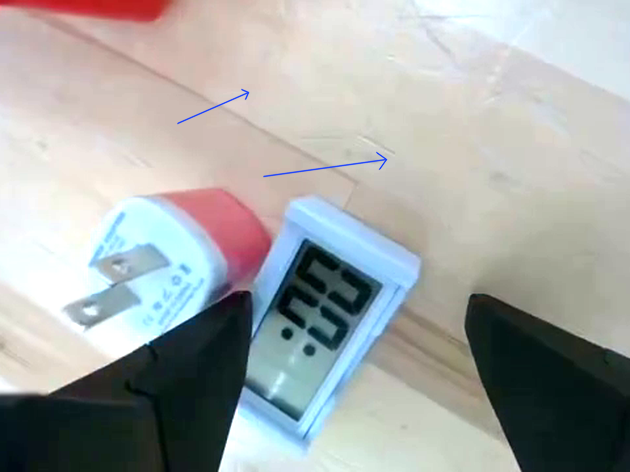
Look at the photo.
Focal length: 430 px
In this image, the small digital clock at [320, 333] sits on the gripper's left.
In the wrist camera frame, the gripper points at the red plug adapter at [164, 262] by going up.
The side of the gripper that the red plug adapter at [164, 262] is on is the left.
